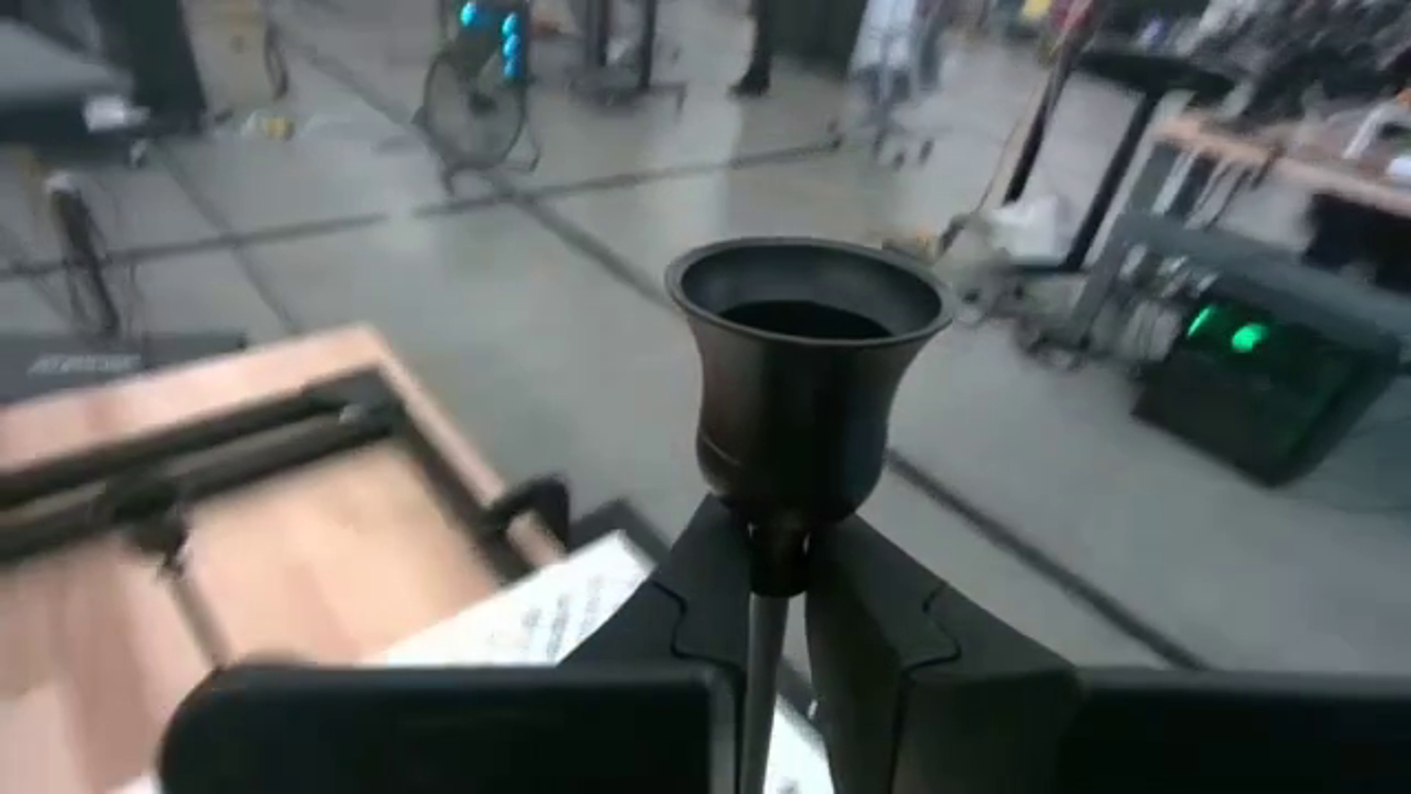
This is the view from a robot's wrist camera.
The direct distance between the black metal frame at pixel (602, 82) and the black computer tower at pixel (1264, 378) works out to 3716 millimeters.
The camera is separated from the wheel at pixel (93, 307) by 1202 millimeters.
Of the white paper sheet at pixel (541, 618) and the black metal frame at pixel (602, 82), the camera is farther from the black metal frame.
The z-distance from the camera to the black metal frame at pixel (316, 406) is 582 millimeters.
